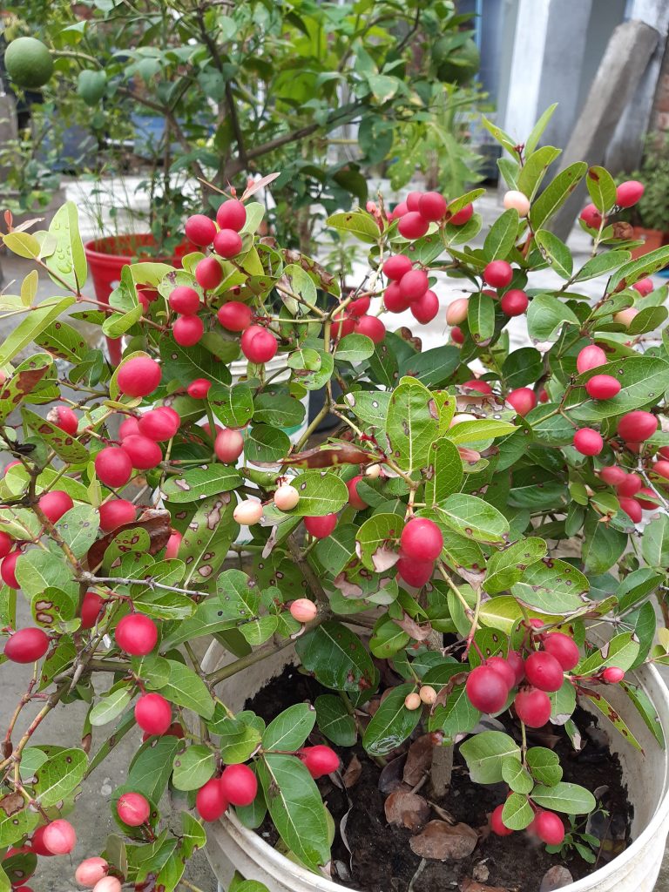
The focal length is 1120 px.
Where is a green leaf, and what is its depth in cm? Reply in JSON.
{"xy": [295, 807], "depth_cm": 60.8}
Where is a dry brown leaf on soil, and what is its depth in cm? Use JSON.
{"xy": [444, 841], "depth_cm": 72.0}
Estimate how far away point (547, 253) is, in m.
0.702
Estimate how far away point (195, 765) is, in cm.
60.0
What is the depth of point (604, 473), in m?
0.686
